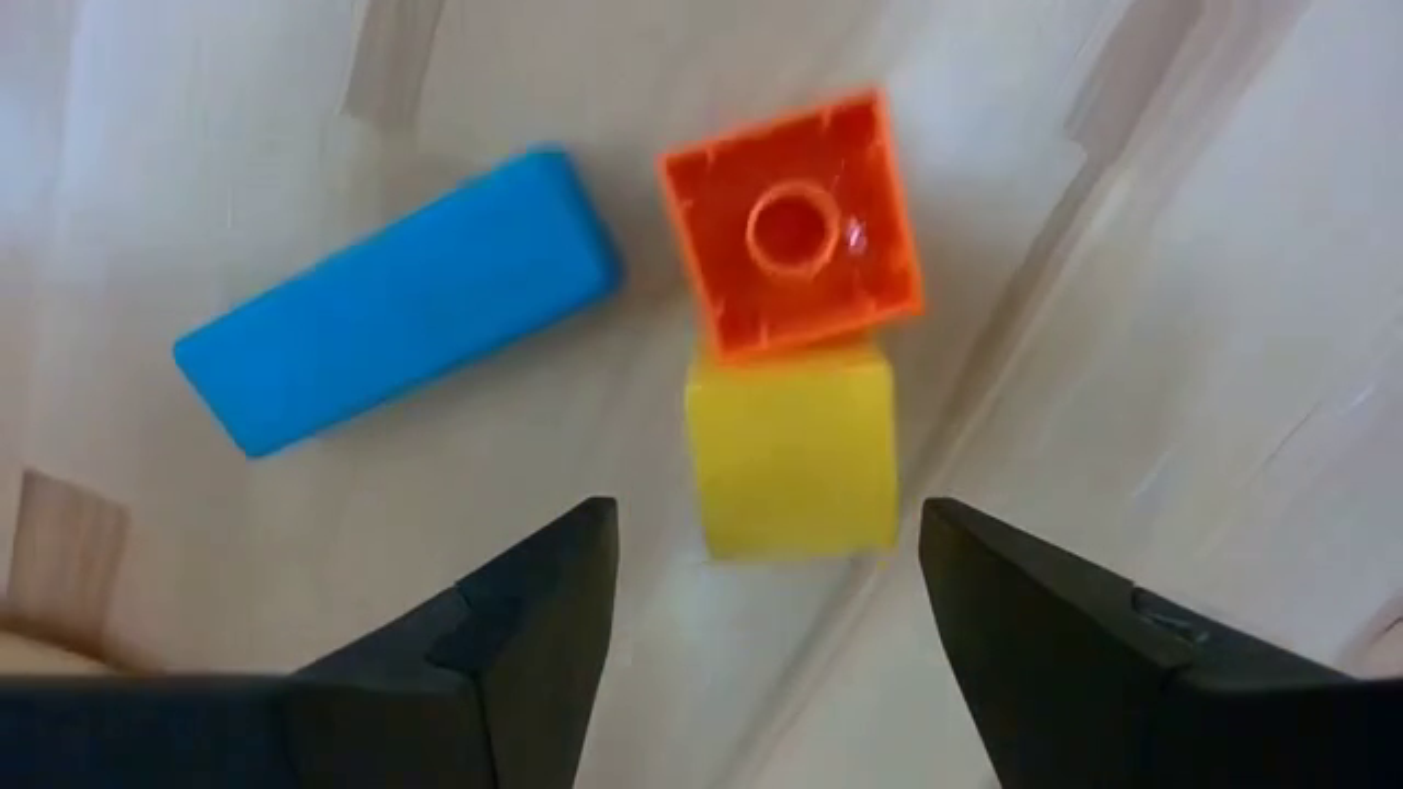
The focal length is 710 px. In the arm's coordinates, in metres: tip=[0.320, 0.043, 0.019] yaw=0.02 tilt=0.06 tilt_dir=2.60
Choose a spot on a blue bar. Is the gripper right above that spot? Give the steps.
Blue bar: pixel (395, 299)
Going straight down, the gripper lands at: (773, 525)
Gap right in the image: about -0.061 m
Gap up in the image: about 0.032 m
Image right, in the arm's axes = (cos(yaw), sin(yaw)) = (cos(0.02), sin(0.02)) = (1.000, 0.020)
Image up, in the arm's axes = (-sin(yaw), cos(yaw)) = (-0.020, 1.000)
Move = gap right * image right + gap up * image up = -0.061 * (1.000, 0.020) + 0.032 * (-0.020, 1.000) = (-0.062, 0.031) m
Target = tip + move = (0.320, 0.043) + (-0.062, 0.031) = (0.258, 0.074) m
Length of the move = sqrt((-0.062)^2 + 0.031^2) = 0.069 m
Lined up (within 0.02 m)? 0.069 >= 0.02, so no
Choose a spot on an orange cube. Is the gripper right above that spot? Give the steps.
Orange cube: pixel (790, 222)
Going straight down, the gripper lands at: (773, 525)
Gap right in the image: about 0.002 m
Gap up in the image: about 0.045 m
Image right, in the arm's axes = (cos(yaw), sin(yaw)) = (cos(0.02), sin(0.02)) = (1.000, 0.020)
Image up, in the arm's axes = (-sin(yaw), cos(yaw)) = (-0.020, 1.000)
Move = gap right * image right + gap up * image up = 0.002 * (1.000, 0.020) + 0.045 * (-0.020, 1.000) = (0.001, 0.045) m
Target = tip + move = (0.320, 0.043) + (0.001, 0.045) = (0.321, 0.088) m
Length of the move = sqrt(0.001^2 + 0.045^2) = 0.045 m
Lined up (within 0.02 m)? 0.045 >= 0.02, so no
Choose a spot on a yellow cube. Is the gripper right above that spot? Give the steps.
Yellow cube: pixel (794, 459)
Going straight down, the gripper lands at: (773, 525)
Gap right in the image: about 0.003 m
Gap up in the image: about 0.012 m
Image right, in the arm's axes = (cos(yaw), sin(yaw)) = (cos(0.02), sin(0.02)) = (1.000, 0.020)
Image up, in the arm's axes = (-sin(yaw), cos(yaw)) = (-0.020, 1.000)
Move = gap right * image right + gap up * image up = 0.003 * (1.000, 0.020) + 0.012 * (-0.020, 1.000) = (0.003, 0.012) m
Target = tip + move = (0.320, 0.043) + (0.003, 0.012) = (0.323, 0.055) m
Length of the move = sqrt(0.003^2 + 0.012^2) = 0.012 m
Lined up (within 0.02 m)? 0.012 < 0.02, so yes
